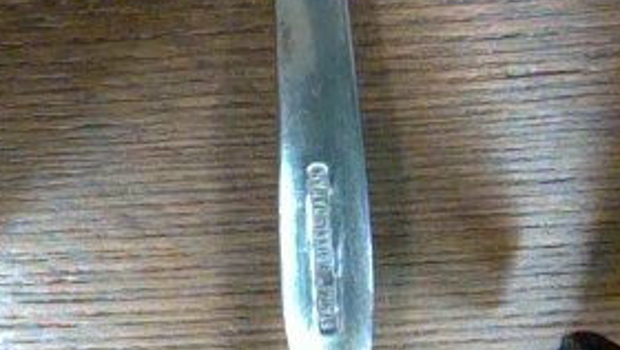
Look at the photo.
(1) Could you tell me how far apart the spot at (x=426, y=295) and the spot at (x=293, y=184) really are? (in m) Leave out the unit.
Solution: 0.029
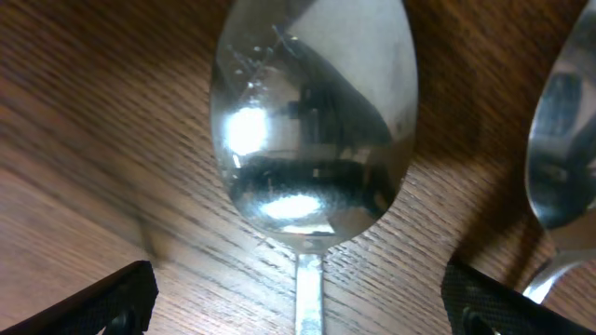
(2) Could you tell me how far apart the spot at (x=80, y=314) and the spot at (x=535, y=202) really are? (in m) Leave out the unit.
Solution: 0.109
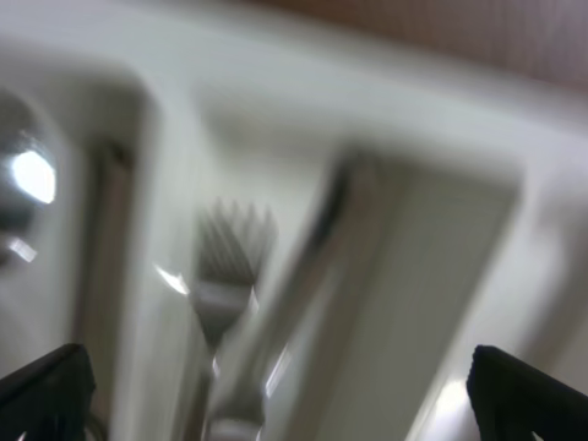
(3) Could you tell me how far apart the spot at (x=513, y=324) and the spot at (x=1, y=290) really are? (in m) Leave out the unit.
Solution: 0.223
